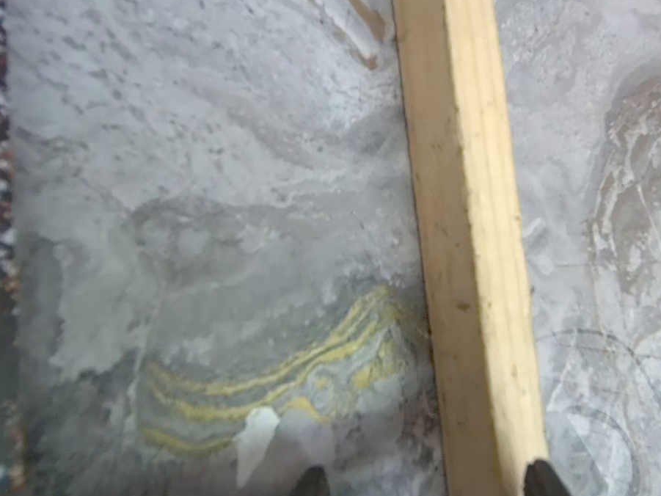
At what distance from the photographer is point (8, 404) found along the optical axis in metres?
0.083

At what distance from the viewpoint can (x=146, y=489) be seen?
0.094 metres

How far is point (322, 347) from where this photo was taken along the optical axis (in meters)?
0.105

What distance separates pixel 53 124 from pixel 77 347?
0.034 meters

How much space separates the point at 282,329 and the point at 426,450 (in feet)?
0.142

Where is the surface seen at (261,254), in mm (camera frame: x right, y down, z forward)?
(-12, 1, 102)

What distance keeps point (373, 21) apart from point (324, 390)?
0.255ft

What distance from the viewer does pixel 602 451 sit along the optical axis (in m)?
0.134

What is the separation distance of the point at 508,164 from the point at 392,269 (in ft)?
0.113

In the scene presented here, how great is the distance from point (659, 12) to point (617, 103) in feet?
0.151

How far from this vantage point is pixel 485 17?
0.105 meters

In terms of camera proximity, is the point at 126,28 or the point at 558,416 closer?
the point at 126,28

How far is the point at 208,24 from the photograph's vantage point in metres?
0.100

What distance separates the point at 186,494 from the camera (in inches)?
3.78

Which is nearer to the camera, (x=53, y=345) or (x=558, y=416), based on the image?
(x=53, y=345)

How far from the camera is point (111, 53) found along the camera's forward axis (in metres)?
0.094

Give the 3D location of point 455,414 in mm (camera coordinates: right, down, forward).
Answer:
(29, 35, 110)

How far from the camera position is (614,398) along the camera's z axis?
137 mm

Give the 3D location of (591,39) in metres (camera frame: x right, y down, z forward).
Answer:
(0.083, -0.062, 0.140)
